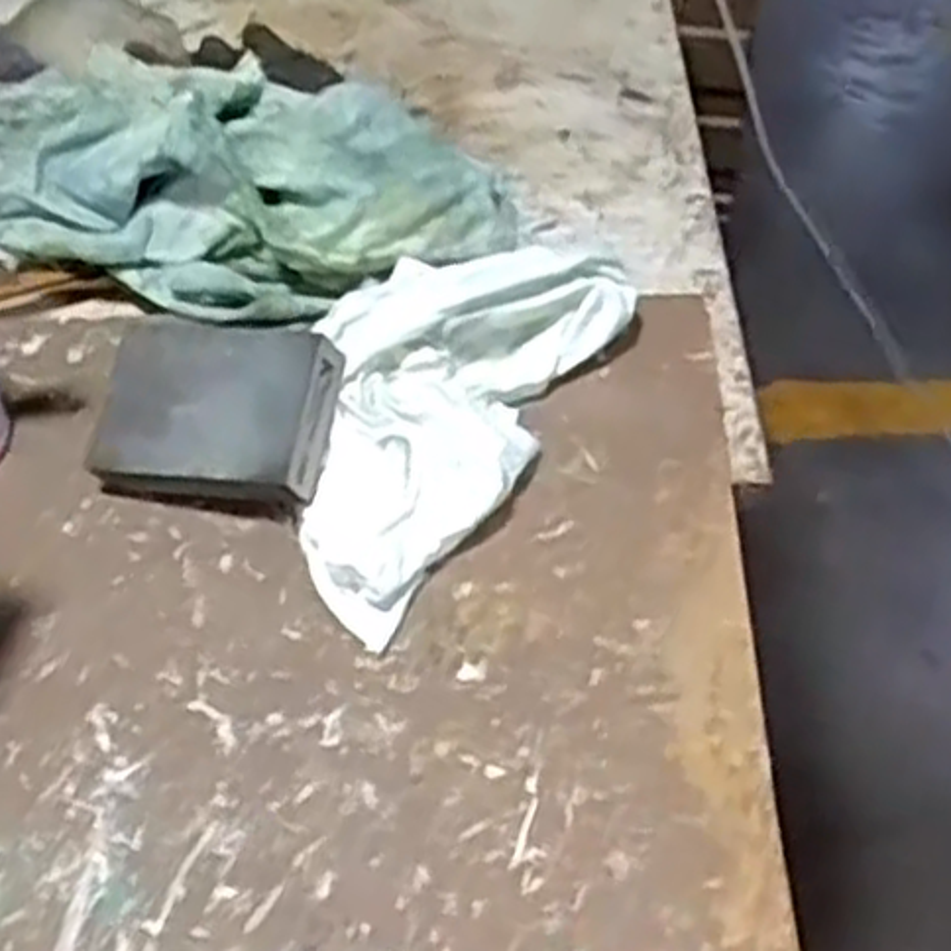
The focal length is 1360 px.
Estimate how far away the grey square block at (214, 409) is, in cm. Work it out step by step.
Edges: (99, 411), (335, 409)
Physical span ≈ 10.1 cm
Span in pixels = √((335 − 99)² + (411 − 409)²) = 236 px
Distance = focal length × physical span ÷ span in pixels = 1360 × 10.1 ÷ 236 = 58.2 cm
